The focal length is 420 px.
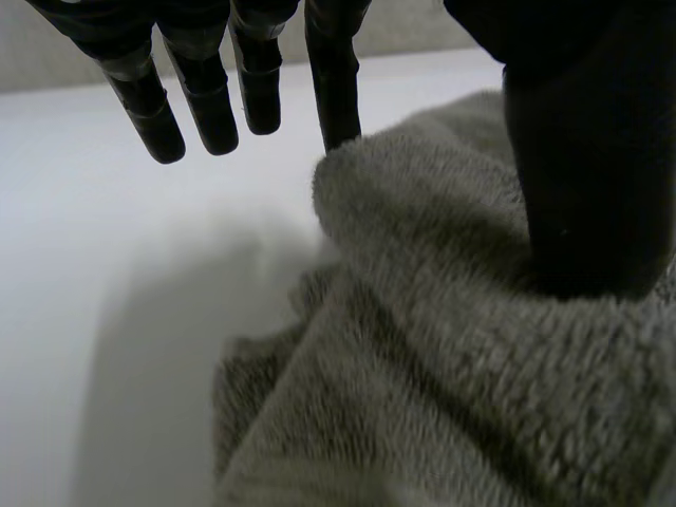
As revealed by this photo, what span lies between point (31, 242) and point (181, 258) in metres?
0.10

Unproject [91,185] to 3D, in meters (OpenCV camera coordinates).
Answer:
(-0.197, -0.057, 0.328)

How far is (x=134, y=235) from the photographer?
27.7 centimetres

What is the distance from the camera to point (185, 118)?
17.52 inches

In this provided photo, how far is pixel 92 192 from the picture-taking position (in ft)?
1.05

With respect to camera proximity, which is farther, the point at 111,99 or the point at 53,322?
the point at 111,99

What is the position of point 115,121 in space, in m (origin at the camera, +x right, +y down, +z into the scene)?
(-0.239, -0.144, 0.440)

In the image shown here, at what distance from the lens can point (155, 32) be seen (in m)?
0.57

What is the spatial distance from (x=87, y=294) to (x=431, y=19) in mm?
690

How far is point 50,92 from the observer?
0.54m

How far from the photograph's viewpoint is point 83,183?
0.33 meters

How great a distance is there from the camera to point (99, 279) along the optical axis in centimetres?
24.7

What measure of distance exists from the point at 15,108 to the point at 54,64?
0.10 m

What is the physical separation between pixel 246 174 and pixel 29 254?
15.8 centimetres

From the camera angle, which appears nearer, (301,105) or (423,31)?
(301,105)

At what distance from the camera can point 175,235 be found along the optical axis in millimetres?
276

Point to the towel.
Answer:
(444, 350)

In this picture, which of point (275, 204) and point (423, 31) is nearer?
point (275, 204)
